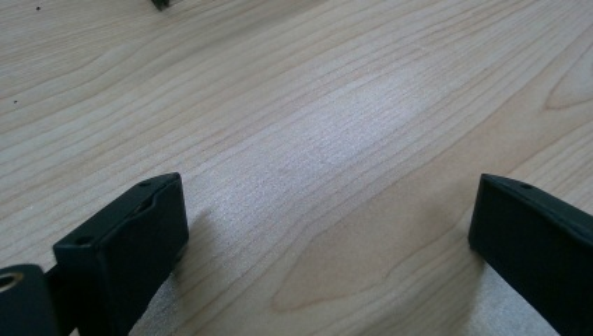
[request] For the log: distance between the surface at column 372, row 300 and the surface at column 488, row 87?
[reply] Around 10 cm.
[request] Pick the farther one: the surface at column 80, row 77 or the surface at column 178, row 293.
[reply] The surface at column 80, row 77.
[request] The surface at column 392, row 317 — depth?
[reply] Around 9 cm.
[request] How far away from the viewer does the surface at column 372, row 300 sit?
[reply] Around 9 cm.
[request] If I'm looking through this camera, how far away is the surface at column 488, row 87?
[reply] Around 13 cm.
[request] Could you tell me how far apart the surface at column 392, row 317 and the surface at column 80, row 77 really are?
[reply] Around 15 cm.
